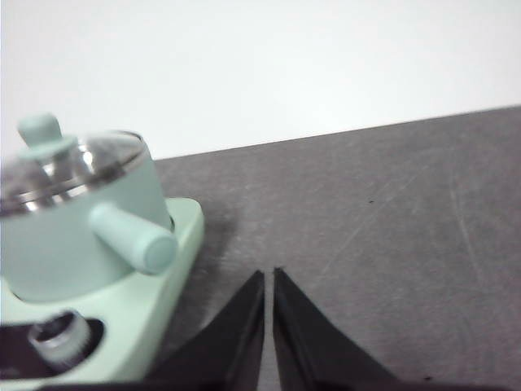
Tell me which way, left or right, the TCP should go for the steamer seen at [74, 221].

left

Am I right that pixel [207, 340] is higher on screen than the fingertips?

no

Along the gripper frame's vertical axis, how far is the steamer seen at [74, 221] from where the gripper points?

down: 47 mm

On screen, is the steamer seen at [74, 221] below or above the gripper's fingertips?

above

